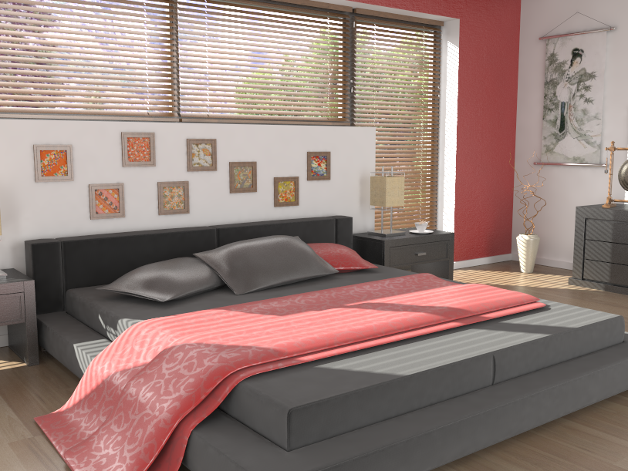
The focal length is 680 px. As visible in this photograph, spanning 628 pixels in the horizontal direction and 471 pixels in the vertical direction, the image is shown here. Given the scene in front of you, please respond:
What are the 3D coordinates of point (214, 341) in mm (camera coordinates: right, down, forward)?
(-365, 386, 2506)

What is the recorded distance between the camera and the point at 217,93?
460 centimetres

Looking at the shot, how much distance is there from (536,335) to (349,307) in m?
0.80

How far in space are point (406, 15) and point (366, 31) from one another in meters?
0.43

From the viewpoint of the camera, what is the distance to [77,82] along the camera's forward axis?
4.04 m

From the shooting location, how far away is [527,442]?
8.12 feet

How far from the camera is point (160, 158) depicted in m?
4.11

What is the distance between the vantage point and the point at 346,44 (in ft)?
17.1

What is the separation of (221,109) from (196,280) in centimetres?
160

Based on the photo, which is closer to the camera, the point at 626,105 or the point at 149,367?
the point at 149,367

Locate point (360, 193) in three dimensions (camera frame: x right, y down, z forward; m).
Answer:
(0.35, -0.31, 5.07)

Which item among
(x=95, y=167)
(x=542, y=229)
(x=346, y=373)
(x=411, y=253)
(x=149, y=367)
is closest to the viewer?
(x=346, y=373)

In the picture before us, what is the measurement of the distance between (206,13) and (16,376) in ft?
8.37

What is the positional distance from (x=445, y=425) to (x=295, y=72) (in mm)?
3411

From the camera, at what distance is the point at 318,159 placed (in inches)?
189

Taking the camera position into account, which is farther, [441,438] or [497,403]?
[497,403]

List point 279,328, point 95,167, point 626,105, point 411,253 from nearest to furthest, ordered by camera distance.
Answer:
point 279,328, point 95,167, point 411,253, point 626,105

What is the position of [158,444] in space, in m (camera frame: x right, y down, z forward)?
(-0.48, 0.65, 2.14)

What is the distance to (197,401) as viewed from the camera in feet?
7.19

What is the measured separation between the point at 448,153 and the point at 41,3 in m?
3.39

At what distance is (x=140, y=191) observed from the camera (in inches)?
160

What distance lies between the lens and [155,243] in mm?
3943

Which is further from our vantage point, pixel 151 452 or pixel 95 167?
pixel 95 167
